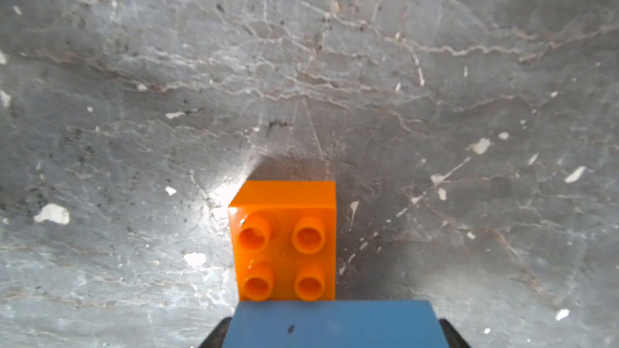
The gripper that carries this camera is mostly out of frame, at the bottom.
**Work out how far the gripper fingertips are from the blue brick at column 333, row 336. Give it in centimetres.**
Close to 2.2 centimetres.

